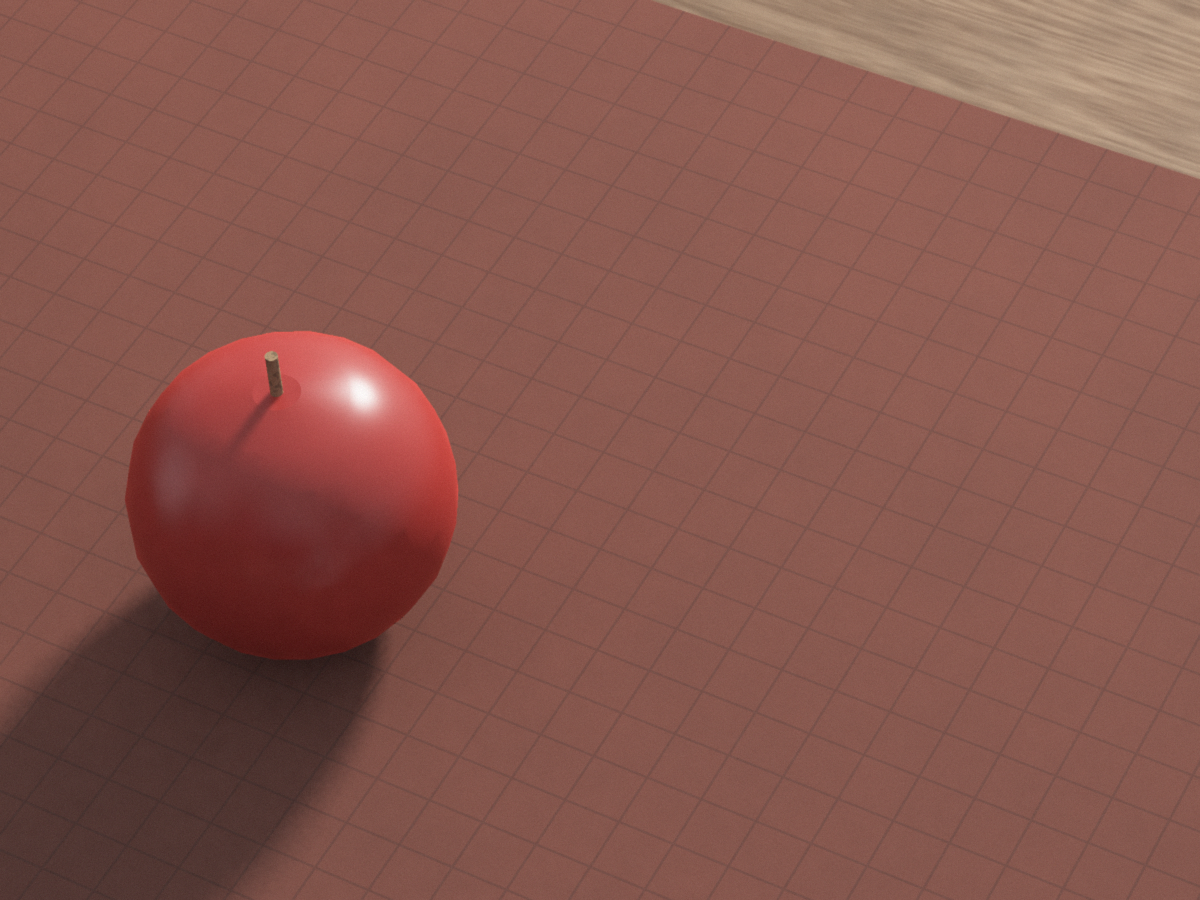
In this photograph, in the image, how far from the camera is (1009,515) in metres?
0.78

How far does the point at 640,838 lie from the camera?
0.73m

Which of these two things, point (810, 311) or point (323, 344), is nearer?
point (323, 344)

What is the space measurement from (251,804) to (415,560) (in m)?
0.06

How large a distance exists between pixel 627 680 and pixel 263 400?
0.305ft

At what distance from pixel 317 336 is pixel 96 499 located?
0.247ft

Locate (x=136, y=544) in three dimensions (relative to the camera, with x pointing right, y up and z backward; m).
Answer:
(-0.090, -0.018, -0.745)

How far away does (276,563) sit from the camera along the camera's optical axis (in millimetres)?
724

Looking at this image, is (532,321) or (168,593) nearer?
(168,593)

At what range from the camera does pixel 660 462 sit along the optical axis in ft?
2.61

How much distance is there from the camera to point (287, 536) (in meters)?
0.72

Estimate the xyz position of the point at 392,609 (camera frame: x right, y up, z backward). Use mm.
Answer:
(-40, -31, -742)

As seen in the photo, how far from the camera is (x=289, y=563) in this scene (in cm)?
72.4

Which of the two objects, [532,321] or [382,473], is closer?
[382,473]

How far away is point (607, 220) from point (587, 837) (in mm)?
166

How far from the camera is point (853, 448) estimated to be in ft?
2.61

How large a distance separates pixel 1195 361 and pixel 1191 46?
1.26 m

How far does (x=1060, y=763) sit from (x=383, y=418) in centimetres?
14.6

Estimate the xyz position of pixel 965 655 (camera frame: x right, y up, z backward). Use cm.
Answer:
(7.2, -4.1, -75.9)

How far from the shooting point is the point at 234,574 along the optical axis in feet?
2.38

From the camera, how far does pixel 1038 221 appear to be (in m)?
0.84
